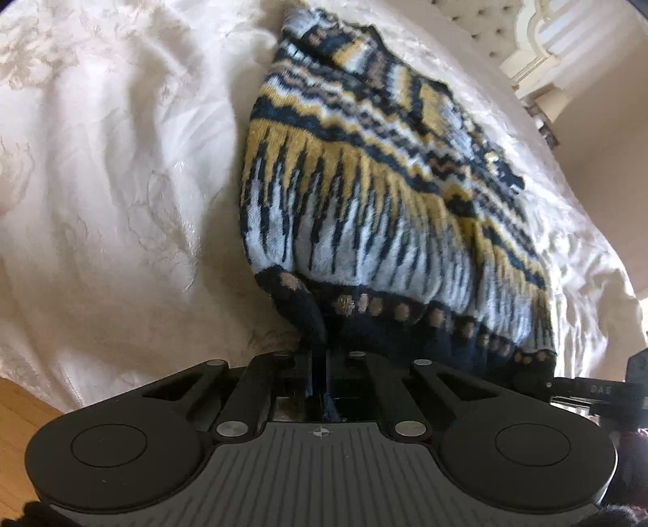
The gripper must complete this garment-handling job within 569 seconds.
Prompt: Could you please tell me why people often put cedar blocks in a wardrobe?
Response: People often use cedar blocks to help keep moths away from their clothes.

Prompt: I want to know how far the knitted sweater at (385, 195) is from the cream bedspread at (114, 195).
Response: Approximately 14.4 cm

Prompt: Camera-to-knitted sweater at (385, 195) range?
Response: Approximately 16.9 cm

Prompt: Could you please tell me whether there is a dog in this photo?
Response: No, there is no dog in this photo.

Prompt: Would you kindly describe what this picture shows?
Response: A black and grey gripper is positioned at the edge of a navy, mustard and grey knit garment spread out on a shiny, pale bedspread.

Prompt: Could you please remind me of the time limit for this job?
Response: 569 seconds

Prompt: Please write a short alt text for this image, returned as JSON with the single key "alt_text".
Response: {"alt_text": "A black gripper in front of a patterned knit garment lying on a pale bedspread"}

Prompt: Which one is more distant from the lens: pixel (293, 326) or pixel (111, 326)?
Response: Pixel (293, 326)

